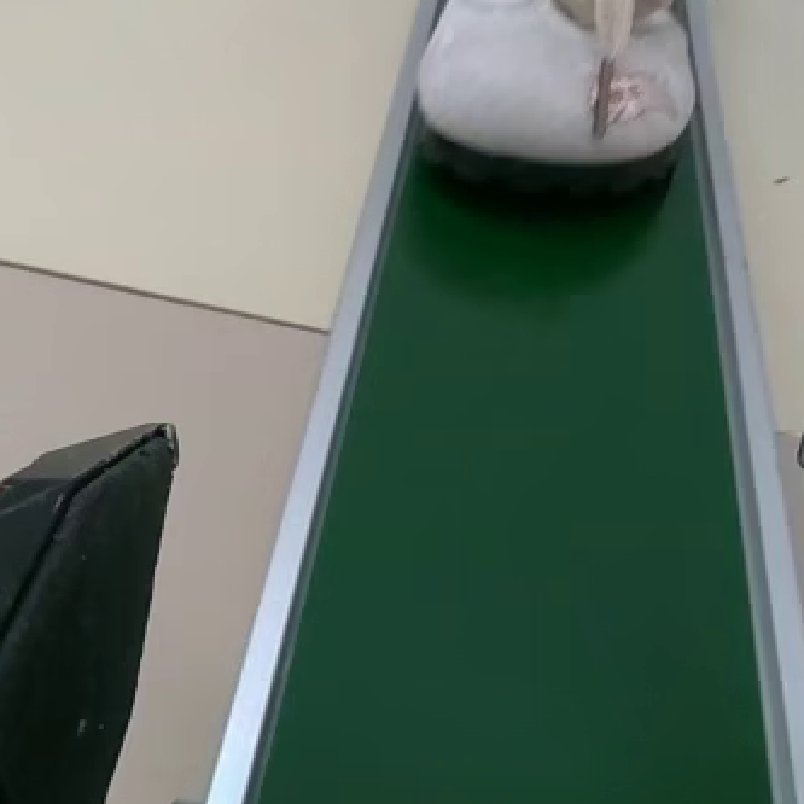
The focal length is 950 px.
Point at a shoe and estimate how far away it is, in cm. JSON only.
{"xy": [556, 78], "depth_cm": 22.4}
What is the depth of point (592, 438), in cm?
18.8
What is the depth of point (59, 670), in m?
0.070
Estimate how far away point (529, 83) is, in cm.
22.4
